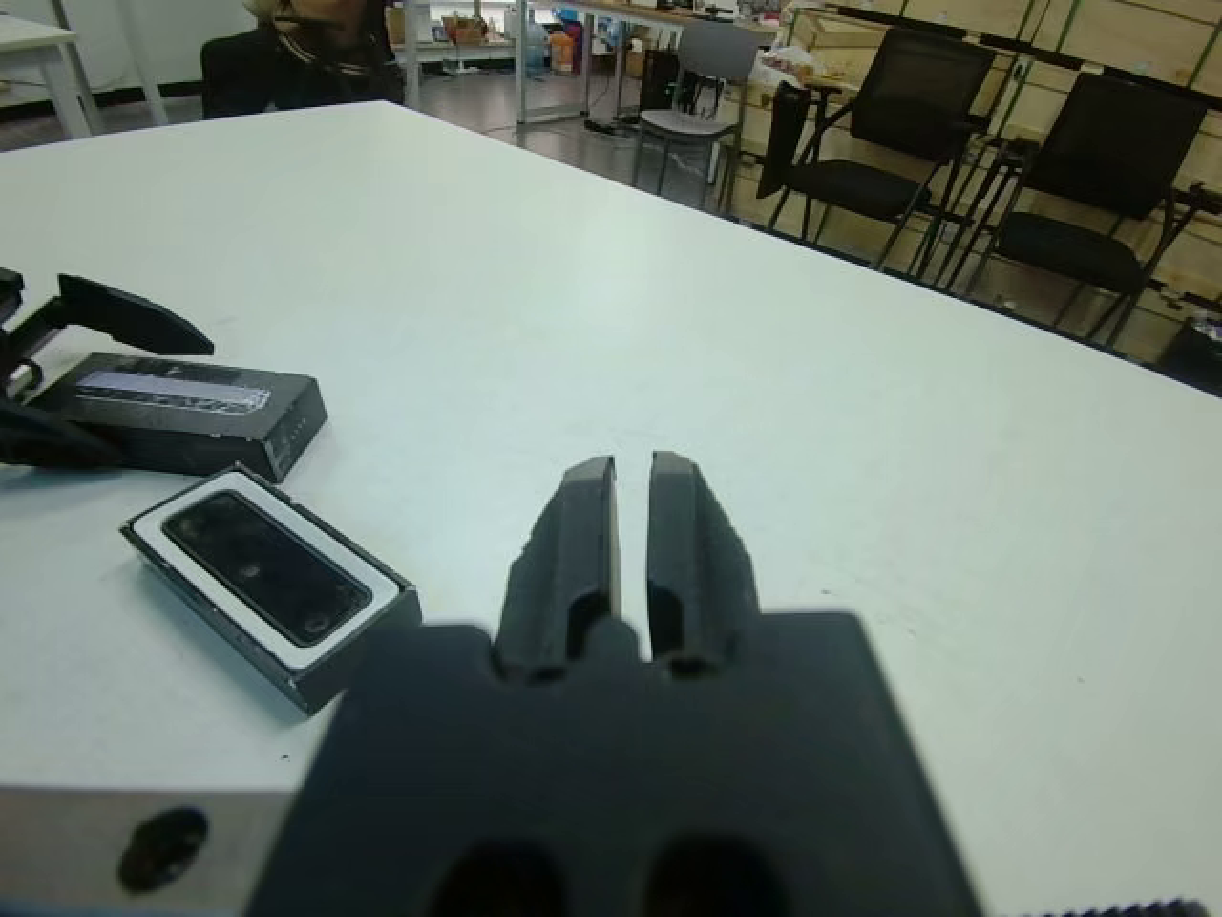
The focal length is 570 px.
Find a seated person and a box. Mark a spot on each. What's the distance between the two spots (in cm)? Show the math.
Seated person: at (308, 48), depth: about 176.7 cm
Box: at (268, 574), depth: about 20.5 cm
Offset in the image plane: about 168.8 cm
Depth offset = 176.7 - 20.5 = 156.2 cm
Distance = sqrt(offset in the image plane^2 + depth offset^2) = sqrt(168.8^2 + 156.2^2) = 230.0 cm
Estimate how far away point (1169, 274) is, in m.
1.911
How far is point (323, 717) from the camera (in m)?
0.189
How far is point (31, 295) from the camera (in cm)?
35.6
